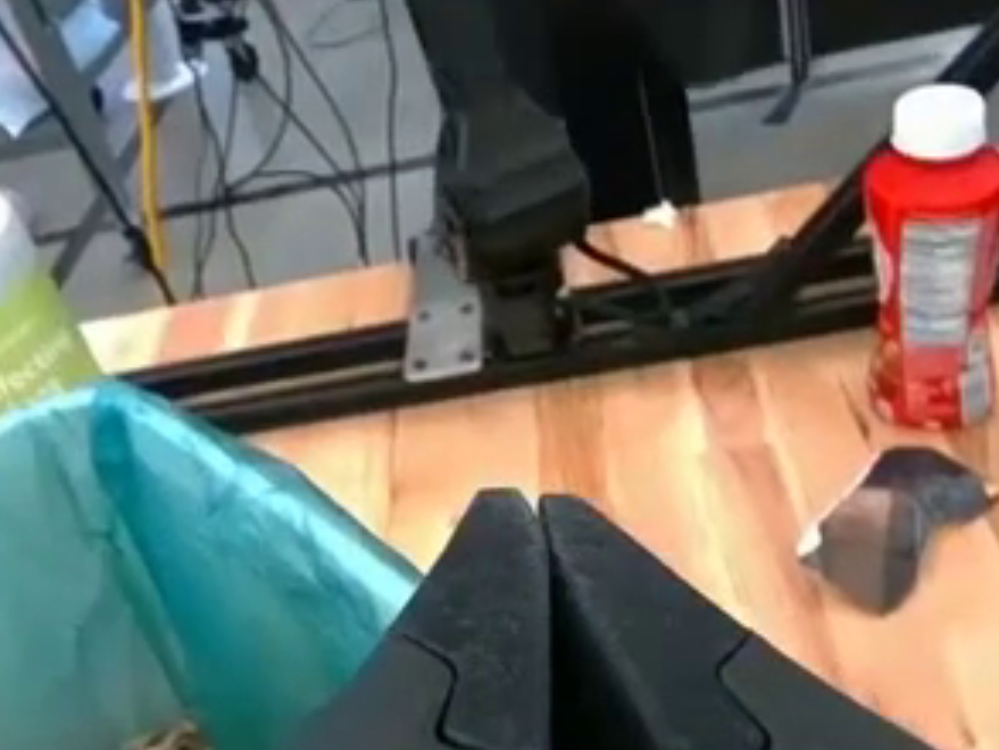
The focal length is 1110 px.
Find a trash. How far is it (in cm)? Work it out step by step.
Pixel: (915, 496)
Opposite edges: (856, 486), (926, 551)
Size in pixels = √((926 - 856)² + (551 - 486)²) = 96 px
Real size ≈ 4.7 cm
Distance = focal length · real size / size in pixels = 1110 · 4.7 / 96 = 54.3 cm
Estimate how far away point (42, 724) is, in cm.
31.7
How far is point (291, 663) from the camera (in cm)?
27.3
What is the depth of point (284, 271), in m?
2.508
